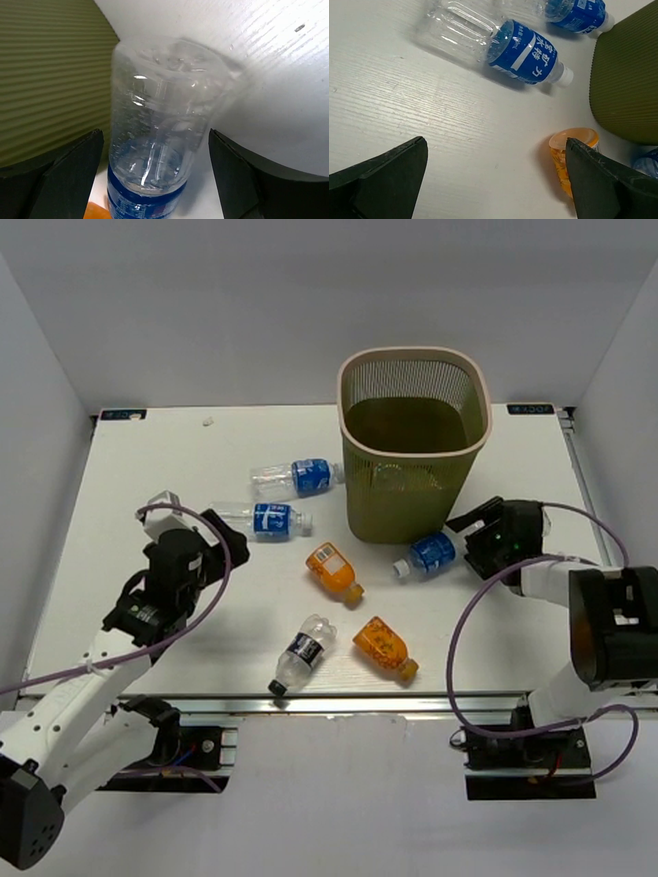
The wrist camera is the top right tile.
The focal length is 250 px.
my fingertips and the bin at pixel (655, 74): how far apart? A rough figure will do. About 27 cm.
